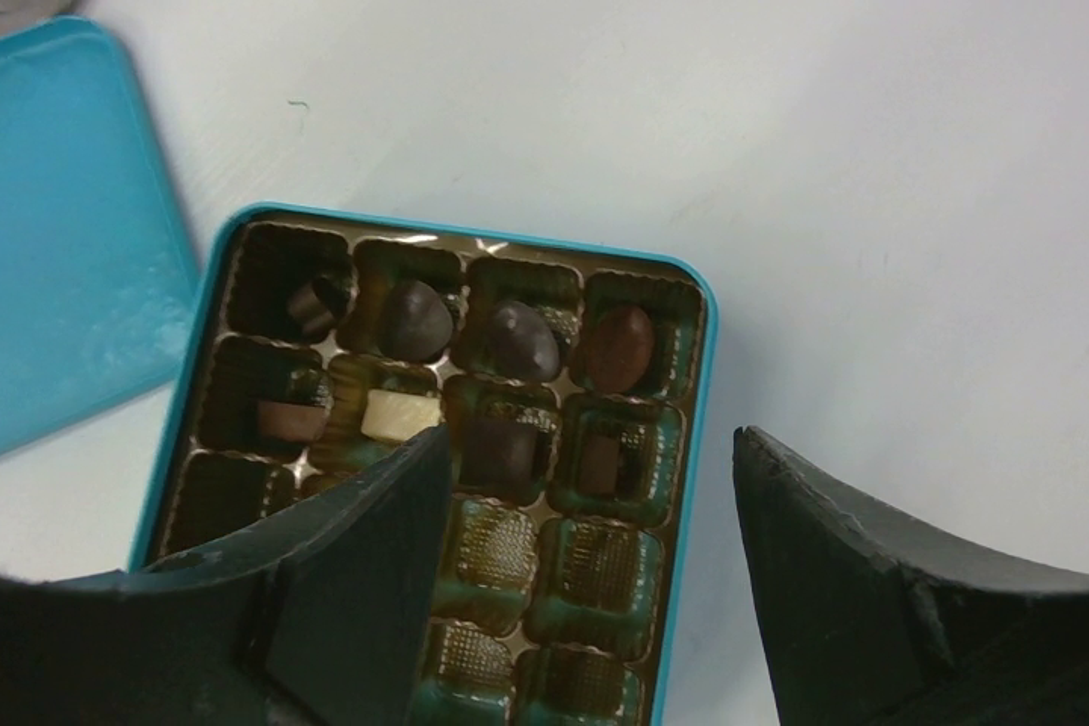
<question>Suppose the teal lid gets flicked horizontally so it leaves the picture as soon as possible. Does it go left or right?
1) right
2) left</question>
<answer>2</answer>
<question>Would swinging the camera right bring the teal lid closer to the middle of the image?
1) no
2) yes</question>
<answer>1</answer>
